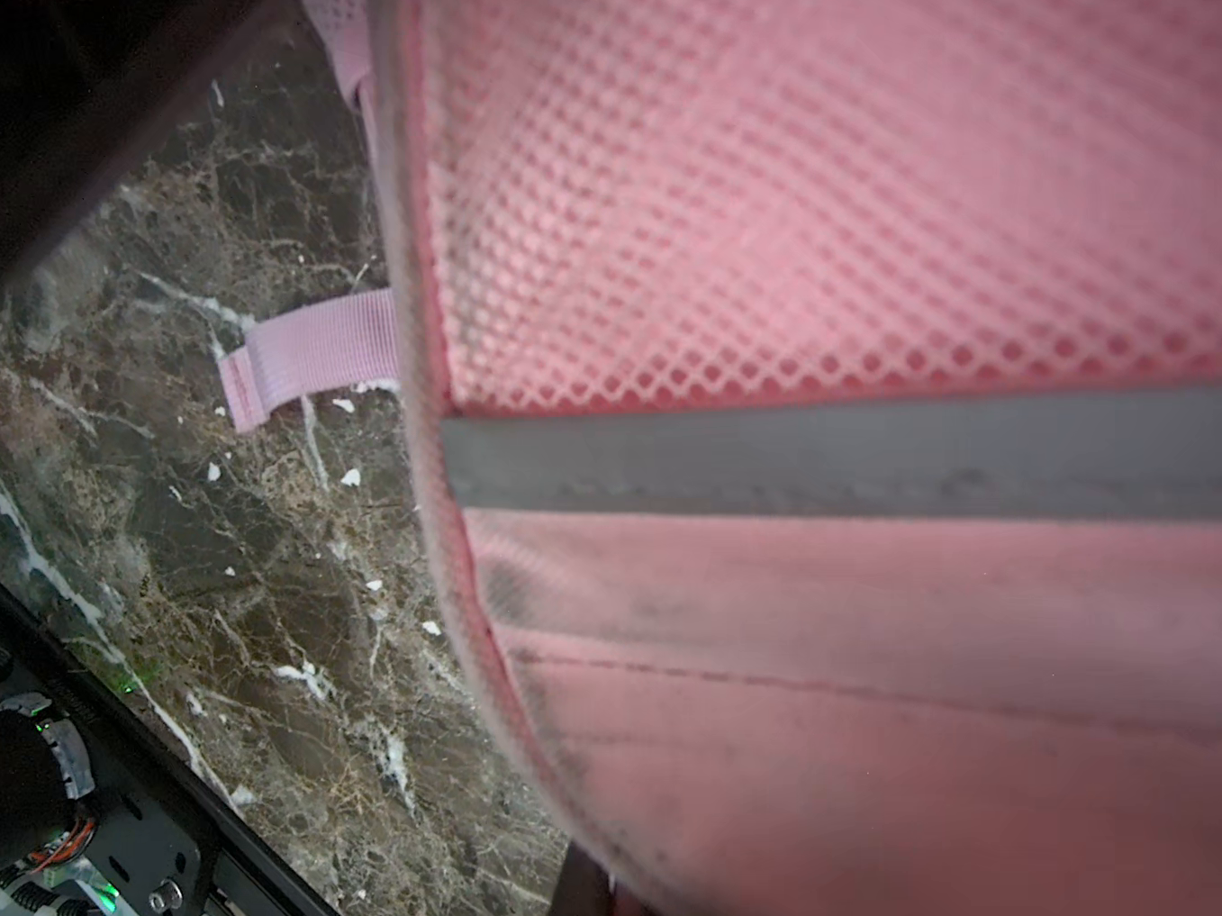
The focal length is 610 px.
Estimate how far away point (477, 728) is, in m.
0.205
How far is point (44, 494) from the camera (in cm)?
28.0
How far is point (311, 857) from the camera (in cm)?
25.0
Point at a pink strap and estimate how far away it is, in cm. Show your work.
Position in the image: (321, 348)
Edges: (296, 310), (324, 390)
Apparent size = sqrt((324 - 296)^2 + (390 - 310)^2) = 85 px
Physical size ≈ 2.7 cm
Depth = focal length * physical size / apparent size = 610 * 2.7 / 85 = 19.4 cm
